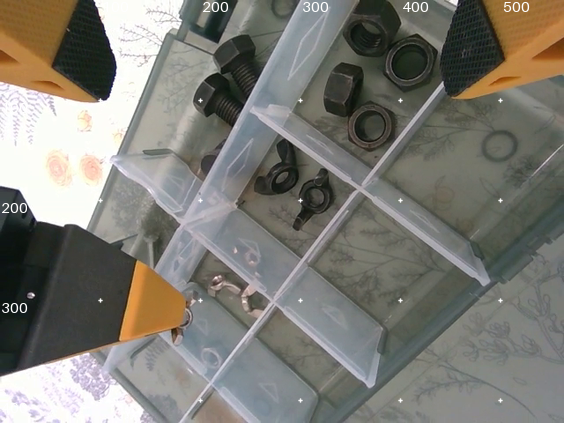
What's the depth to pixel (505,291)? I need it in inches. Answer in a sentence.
Seen from the camera, pixel (505,291) lies at a depth of 7.4 inches.

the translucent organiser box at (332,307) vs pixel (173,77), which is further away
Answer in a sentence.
In terms of distance to the camera, between the translucent organiser box at (332,307) and pixel (173,77) the larger belongs to pixel (173,77).

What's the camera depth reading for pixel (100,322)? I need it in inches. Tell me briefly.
Looking through the camera, pixel (100,322) is about 5.8 inches away.

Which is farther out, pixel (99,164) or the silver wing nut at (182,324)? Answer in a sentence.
Of the two, pixel (99,164) and the silver wing nut at (182,324), the farther is pixel (99,164).

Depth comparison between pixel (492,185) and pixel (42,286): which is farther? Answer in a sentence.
Of the two, pixel (492,185) and pixel (42,286), the farther is pixel (492,185).

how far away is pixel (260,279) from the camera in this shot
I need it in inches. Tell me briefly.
Pixel (260,279) sits 7.2 inches from the camera.

